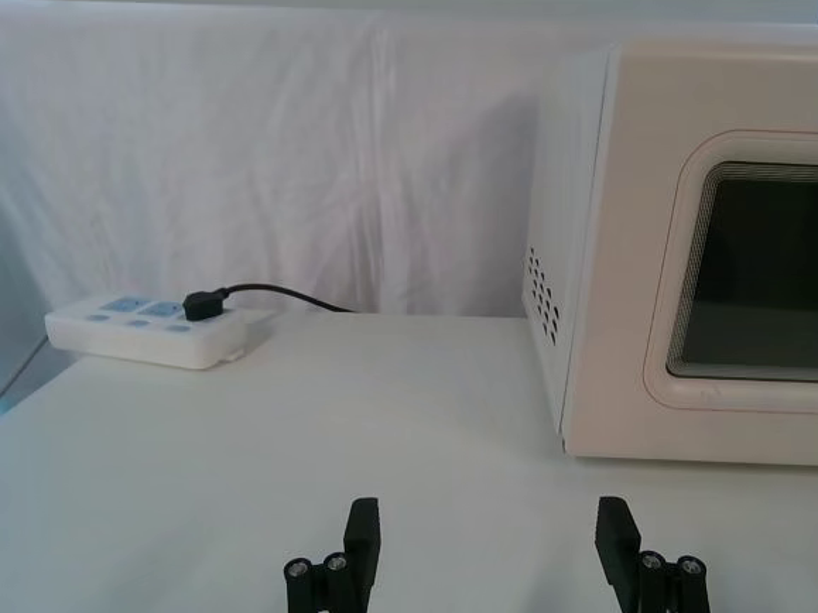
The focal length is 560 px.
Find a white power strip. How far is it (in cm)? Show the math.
Position in the image: (153, 332)
Edges: (45, 317), (244, 343)
Span in the image = √((244 − 45)² + (343 − 317)²) = 201 px
Physical span ≈ 17.9 cm
Depth = focal length × physical span ÷ span in the image = 560 × 17.9 ÷ 201 = 49.9 cm
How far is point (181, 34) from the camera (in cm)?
58.5
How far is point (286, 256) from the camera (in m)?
0.666
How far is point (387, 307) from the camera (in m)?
0.686
